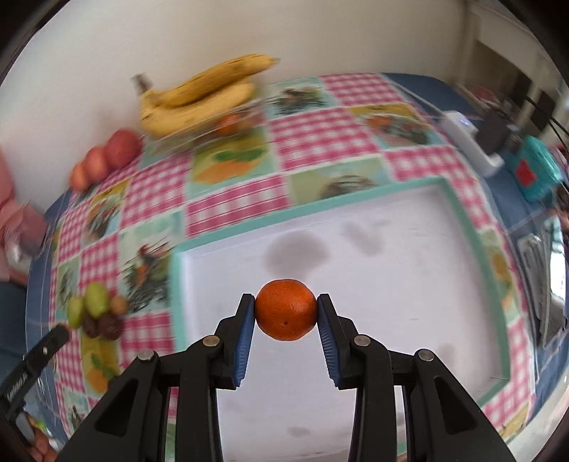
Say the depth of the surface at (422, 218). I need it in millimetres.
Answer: 190 millimetres
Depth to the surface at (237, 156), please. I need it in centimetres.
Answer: 25.6 centimetres
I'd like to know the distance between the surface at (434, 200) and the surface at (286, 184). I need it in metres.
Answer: 0.166 metres
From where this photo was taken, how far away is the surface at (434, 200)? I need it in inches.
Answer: 7.6 inches
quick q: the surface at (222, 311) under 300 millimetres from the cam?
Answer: yes
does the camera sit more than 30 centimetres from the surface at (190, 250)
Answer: no
